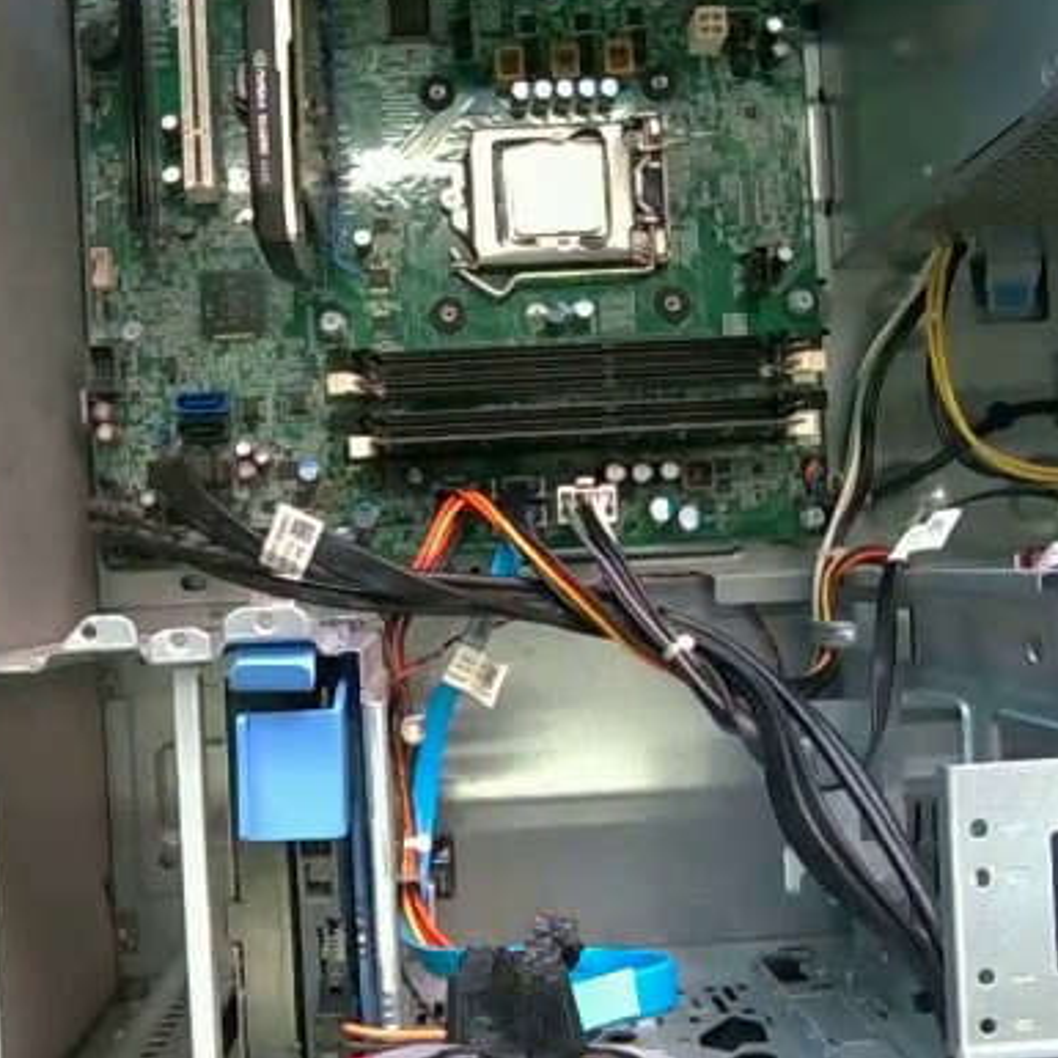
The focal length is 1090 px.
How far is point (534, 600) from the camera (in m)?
0.312
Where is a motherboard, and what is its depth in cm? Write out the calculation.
Location: (452, 199)
Opposite edges: (87, 228), (815, 215)
Apparent span = sqrt((815 - 87)**2 + (228 - 215)**2) = 728 px
True span ~ 24.5 cm
Distance = focal length * true span / apparent span = 1090 * 24.5 / 728 = 36.7 cm
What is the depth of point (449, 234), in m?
0.365
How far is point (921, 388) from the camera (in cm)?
37.2
